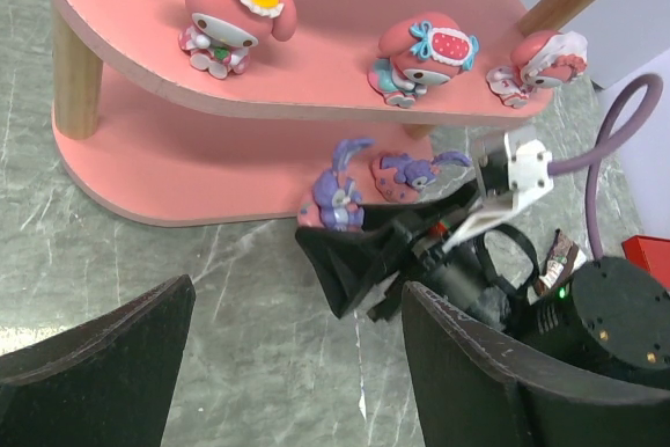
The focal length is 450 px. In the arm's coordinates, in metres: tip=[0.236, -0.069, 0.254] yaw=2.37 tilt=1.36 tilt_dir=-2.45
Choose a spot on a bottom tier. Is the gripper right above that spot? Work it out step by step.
Bottom tier: at (161, 162)
Spot straight below the gripper: (158, 379)
Offset right in the image ≈ -0.031 m
Offset up in the image ≈ 0.168 m
Image right, in the arm's axes = (cos(yaw), sin(yaw)) = (cos(2.37), sin(2.37)) = (-0.717, 0.697)
Image up, in the arm's axes = (-sin(yaw), cos(yaw)) = (-0.697, -0.717)
Move = offset right × image right + offset up × image up = -0.031 × (-0.717, 0.697) + 0.168 × (-0.697, -0.717) = (-0.095, -0.142) m
Target = tip + move = (0.236, -0.069) + (-0.095, -0.142) = (0.141, -0.211) m
Length of the move = √((-0.095)² + (-0.142)²) = 0.171 m
Lined up (within 0.02 m)? 0.171 ≥ 0.02, so no
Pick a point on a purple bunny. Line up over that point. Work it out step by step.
Purple bunny: at (331, 196)
Spot straight below the gripper: (158, 379)
Offset right in the image ≈ 0.089 m
Offset up in the image ≈ 0.128 m
Image right, in the arm's axes = (cos(yaw), sin(yaw)) = (cos(2.37), sin(2.37)) = (-0.717, 0.697)
Image up, in the arm's axes = (-sin(yaw), cos(yaw)) = (-0.697, -0.717)
Move = offset right × image right + offset up × image up = 0.089 × (-0.717, 0.697) + 0.128 × (-0.697, -0.717) = (-0.153, -0.030) m
Target = tip + move = (0.236, -0.069) + (-0.153, -0.030) = (0.083, -0.099) m
Length of the move = √((-0.153)² + (-0.030)²) = 0.156 m
Lined up before the move (within 0.02 m)? 0.156 ≥ 0.02, so no
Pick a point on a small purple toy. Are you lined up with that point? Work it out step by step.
Small purple toy: at (403, 176)
Spot straight below the gripper: (158, 379)
Offset right in the image ≈ 0.191 m
Offset up in the image ≈ 0.200 m
Image right, in the arm's axes = (cos(yaw), sin(yaw)) = (cos(2.37), sin(2.37)) = (-0.717, 0.697)
Image up, in the arm's axes = (-sin(yaw), cos(yaw)) = (-0.697, -0.717)
Move = offset right × image right + offset up × image up = 0.191 × (-0.717, 0.697) + 0.200 × (-0.697, -0.717) = (-0.276, -0.010) m
Target = tip + move = (0.236, -0.069) + (-0.276, -0.010) = (-0.040, -0.079) m
Length of the move = √((-0.276)² + (-0.010)²) = 0.276 m
Lined up (within 0.02 m)? 0.276 ≥ 0.02, so no
